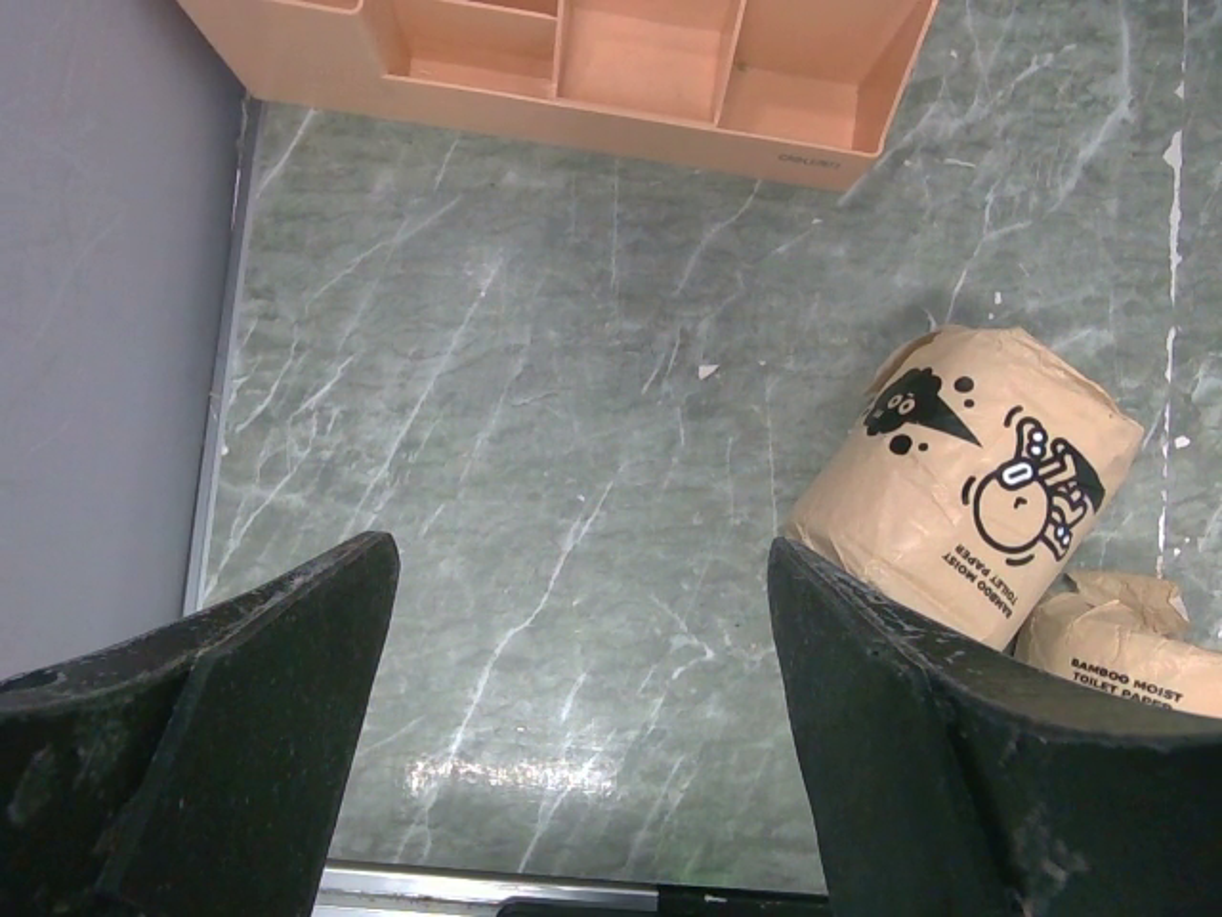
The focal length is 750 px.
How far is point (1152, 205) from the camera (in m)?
0.416
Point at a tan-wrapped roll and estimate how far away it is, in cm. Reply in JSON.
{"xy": [986, 453], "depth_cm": 30.1}
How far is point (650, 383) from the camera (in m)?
0.395
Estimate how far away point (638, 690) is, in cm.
38.5
